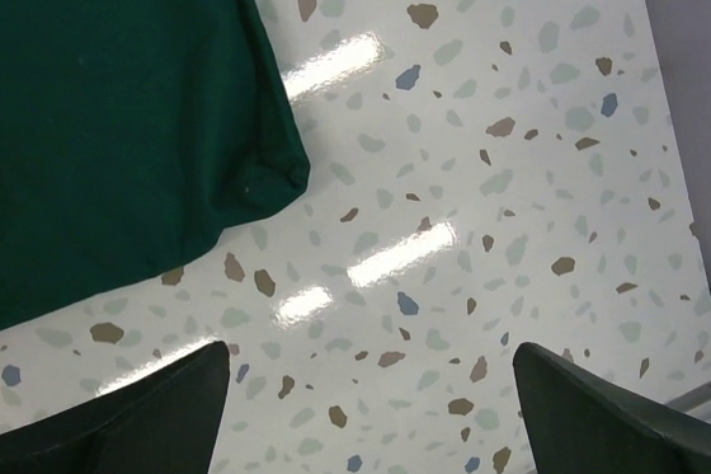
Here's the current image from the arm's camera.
**For the next grasp on the green cloth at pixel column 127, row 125, shift left or shift right?**
Hmm, left.

**How far does the arm still need to advance before the fingertips are even with the green cloth? No need to be exact.**
Looks like 19 cm.

